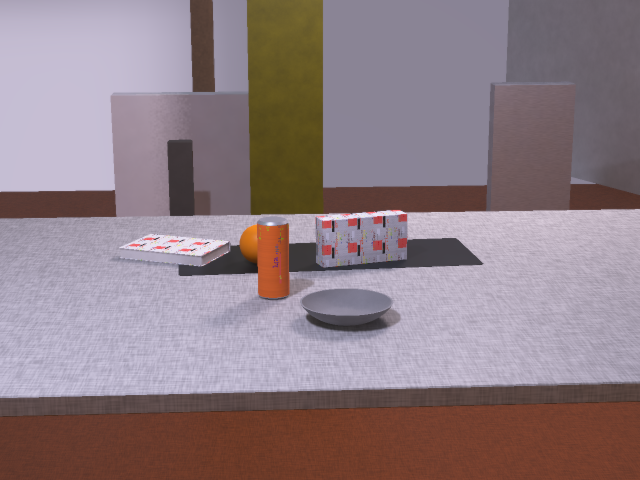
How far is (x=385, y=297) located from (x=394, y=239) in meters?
0.329

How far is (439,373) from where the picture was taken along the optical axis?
4.882ft

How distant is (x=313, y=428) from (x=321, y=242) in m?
1.198

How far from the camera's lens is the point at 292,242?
2217 mm

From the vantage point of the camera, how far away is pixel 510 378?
1469 mm

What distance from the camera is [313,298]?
1.758 meters

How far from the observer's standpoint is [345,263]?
6.675 feet

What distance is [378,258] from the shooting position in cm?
205.6

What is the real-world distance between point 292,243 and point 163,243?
264 millimetres

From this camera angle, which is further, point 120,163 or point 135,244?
point 120,163

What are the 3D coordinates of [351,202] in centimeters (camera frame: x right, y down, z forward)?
(17.9, -21.3, 614.3)

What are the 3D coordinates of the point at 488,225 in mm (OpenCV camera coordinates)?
(367, -32, 2361)

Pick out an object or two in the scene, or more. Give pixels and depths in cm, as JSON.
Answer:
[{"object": "box", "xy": [361, 238], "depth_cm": 203.4}, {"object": "book", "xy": [175, 250], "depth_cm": 206.9}]

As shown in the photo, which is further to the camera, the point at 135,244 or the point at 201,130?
the point at 201,130

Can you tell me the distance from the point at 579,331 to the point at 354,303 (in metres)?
0.361

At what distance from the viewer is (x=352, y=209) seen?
5.960 m

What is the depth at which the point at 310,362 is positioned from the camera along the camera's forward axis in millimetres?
1532

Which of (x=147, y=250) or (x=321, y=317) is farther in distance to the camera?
(x=147, y=250)
